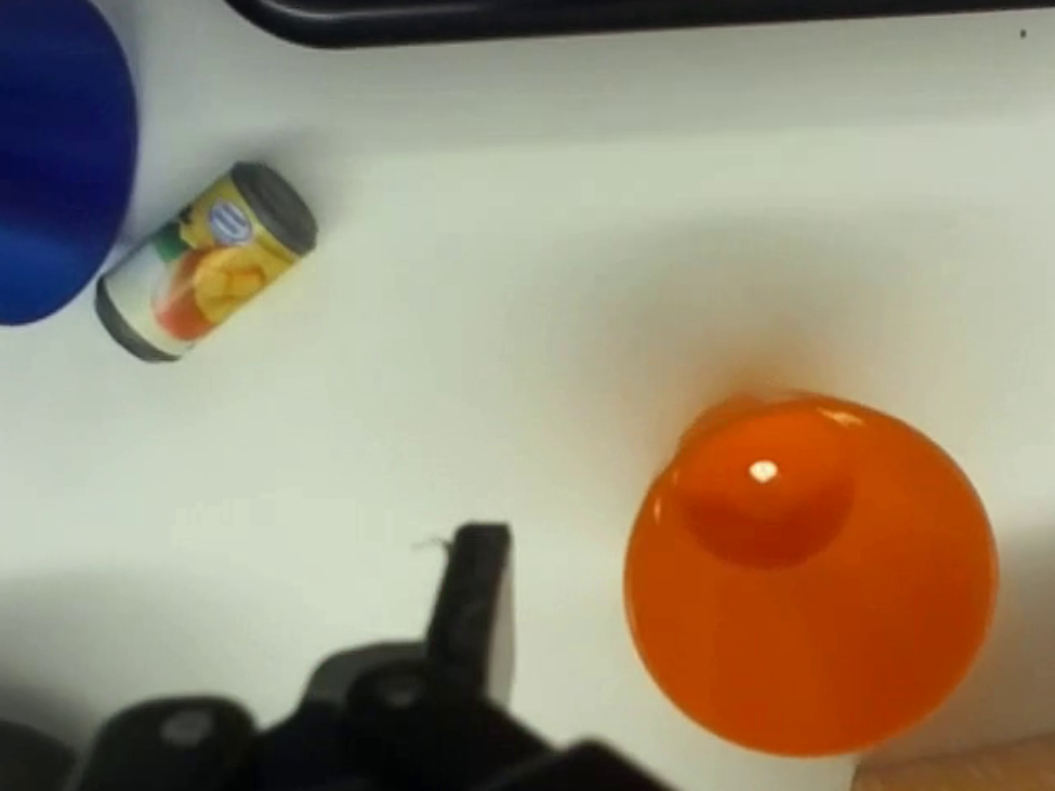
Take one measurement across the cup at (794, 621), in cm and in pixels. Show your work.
Physical span: about 8.1 cm
Edge pixels: (747, 749), (873, 411)
Apparent span = sqrt((873 - 747)^2 + (749 - 411)^2) = 361 px
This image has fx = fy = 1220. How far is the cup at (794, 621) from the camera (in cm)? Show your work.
Depth = focal length * physical span / apparent span = 1220 * 8.1 / 361 = 27.4 cm
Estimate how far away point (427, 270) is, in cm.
32.1
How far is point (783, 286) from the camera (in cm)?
32.0
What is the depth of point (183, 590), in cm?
34.2
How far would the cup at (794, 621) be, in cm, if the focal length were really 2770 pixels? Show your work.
Depth = focal length * physical span / apparent span = 2770 * 8.1 / 361 = 62.2 cm
